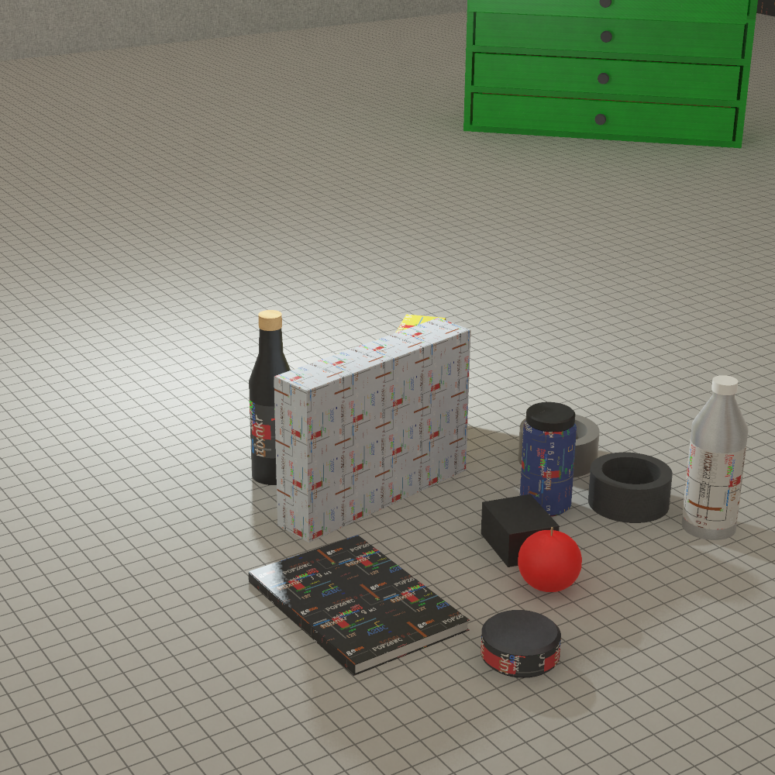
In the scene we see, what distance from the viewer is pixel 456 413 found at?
6.273ft

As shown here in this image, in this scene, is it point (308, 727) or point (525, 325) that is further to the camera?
point (525, 325)

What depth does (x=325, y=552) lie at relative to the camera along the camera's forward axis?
5.698ft

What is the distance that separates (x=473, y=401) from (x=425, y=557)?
1.516 feet

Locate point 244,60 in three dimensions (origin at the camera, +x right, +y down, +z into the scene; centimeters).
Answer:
(-43.5, -99.5, 441.8)

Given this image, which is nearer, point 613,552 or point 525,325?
point 613,552

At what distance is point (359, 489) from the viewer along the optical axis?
182.0 centimetres

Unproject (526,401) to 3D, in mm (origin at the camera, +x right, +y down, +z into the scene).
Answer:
(208, 20, 2171)

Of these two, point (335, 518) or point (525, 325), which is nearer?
point (335, 518)

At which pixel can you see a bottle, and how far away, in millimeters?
(715,465), 1758 millimeters

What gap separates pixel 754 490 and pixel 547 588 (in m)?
0.406

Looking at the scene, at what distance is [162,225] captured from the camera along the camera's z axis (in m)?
2.929

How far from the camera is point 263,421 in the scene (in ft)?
6.180

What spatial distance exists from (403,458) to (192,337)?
2.134ft

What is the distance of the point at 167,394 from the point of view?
2183 millimetres

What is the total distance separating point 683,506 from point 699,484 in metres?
0.052

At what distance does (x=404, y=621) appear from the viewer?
160.2 centimetres

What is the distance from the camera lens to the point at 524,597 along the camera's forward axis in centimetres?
167.5
